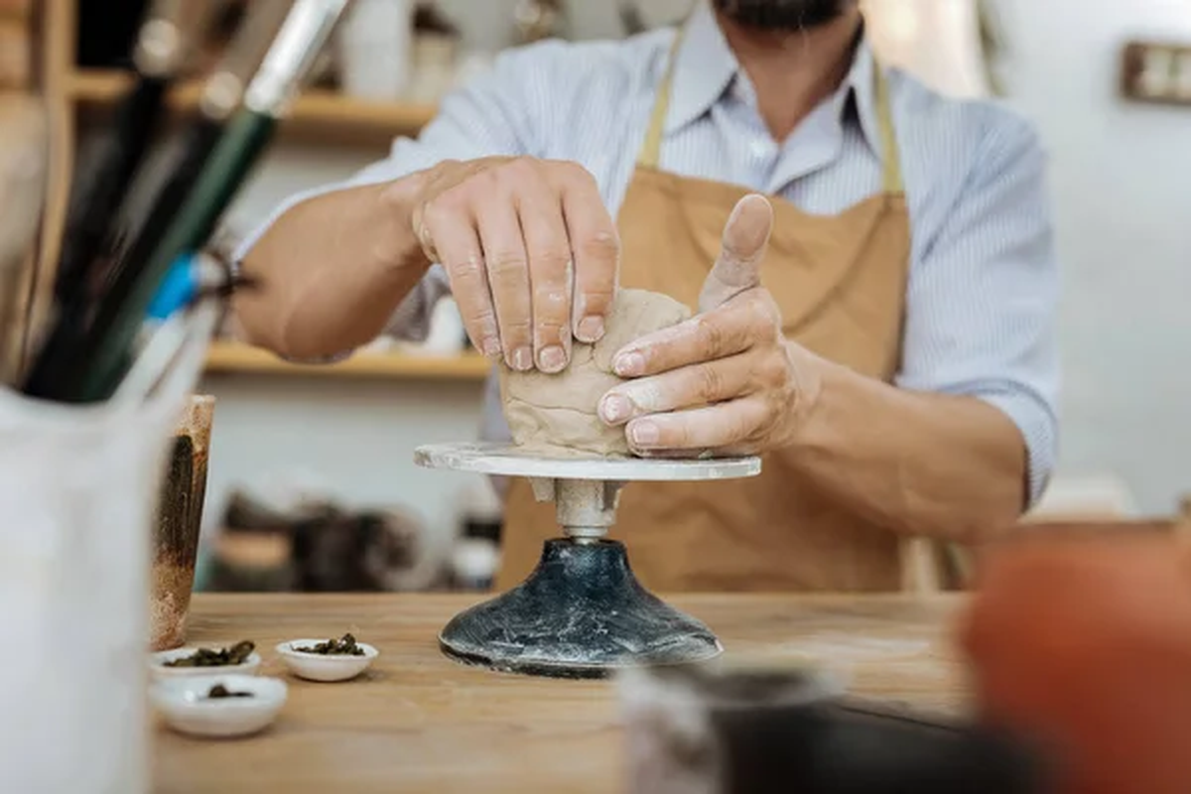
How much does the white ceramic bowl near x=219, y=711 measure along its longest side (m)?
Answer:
0.07
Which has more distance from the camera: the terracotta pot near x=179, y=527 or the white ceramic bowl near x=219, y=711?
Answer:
terracotta pot
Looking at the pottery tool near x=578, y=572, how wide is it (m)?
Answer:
0.21
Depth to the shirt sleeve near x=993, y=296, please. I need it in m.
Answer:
1.75
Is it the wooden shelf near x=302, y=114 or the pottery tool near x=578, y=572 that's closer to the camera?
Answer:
pottery tool
